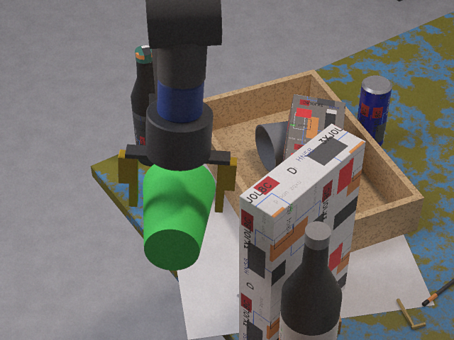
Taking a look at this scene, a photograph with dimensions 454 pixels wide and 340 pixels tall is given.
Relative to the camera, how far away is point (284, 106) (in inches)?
62.09

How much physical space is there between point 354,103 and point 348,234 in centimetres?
49.6

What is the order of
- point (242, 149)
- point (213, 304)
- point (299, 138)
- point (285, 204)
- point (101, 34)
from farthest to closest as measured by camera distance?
point (101, 34) > point (242, 149) > point (299, 138) > point (213, 304) > point (285, 204)

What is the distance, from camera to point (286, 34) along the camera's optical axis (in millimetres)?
3297

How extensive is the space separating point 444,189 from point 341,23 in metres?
2.03

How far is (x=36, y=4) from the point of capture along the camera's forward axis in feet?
11.41

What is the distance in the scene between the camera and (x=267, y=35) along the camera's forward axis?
10.795 ft

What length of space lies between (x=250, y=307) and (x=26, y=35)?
8.061 feet

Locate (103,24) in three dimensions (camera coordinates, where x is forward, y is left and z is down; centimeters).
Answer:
(336.2, 50.8, -59.9)

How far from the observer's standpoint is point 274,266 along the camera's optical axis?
1.03 meters

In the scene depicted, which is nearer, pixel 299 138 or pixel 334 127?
pixel 334 127

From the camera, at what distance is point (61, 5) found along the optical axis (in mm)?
3474

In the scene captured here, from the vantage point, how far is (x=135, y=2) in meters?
3.48

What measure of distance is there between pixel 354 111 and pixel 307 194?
0.62 m

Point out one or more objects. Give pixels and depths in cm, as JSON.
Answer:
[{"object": "box", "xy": [284, 219], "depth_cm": 98.5}, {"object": "hex key", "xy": [408, 316], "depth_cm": 121.8}]

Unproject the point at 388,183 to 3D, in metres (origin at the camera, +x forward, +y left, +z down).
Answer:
(1.380, -0.272, 0.022)

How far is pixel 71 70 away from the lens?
10.258 ft

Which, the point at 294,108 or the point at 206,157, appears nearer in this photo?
the point at 206,157
